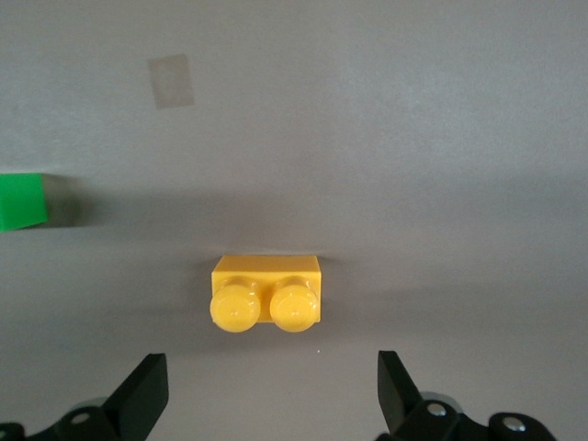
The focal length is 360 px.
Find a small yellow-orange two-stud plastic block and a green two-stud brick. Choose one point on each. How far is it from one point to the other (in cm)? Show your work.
Small yellow-orange two-stud plastic block: at (255, 288), depth ≈ 19.6 cm
Green two-stud brick: at (23, 207), depth ≈ 20.4 cm
Gap across the image ≈ 14.3 cm
Depth gap = 20.4 - 19.6 = 0.8 cm
Straight-line distance = √(gap across the image² + depth gap²) = √(14.3² + 0.8²) = 14.3 cm
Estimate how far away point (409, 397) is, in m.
0.115
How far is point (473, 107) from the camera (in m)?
0.226
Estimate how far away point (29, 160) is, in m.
0.216
